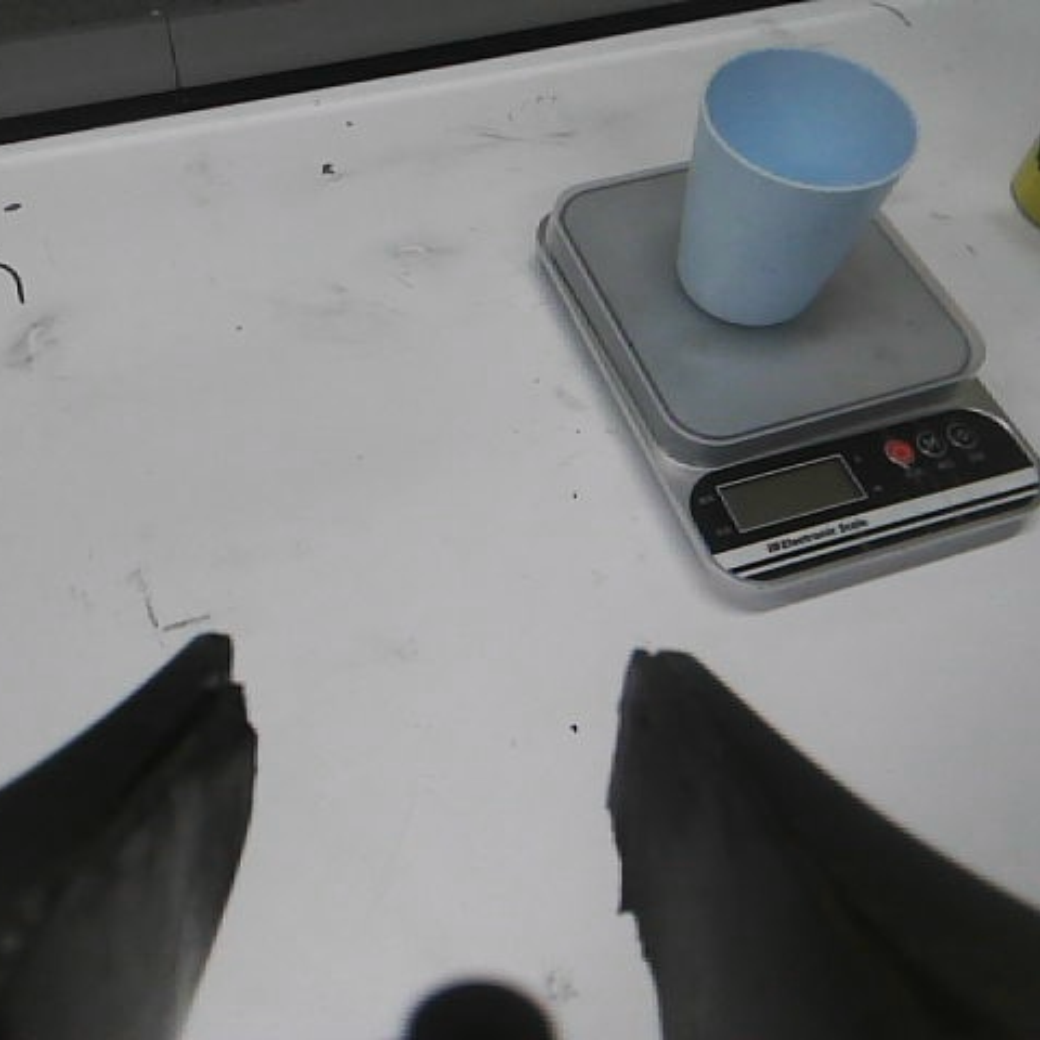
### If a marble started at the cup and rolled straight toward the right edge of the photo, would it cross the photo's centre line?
no

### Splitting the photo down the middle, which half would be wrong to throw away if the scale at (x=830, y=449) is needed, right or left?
right

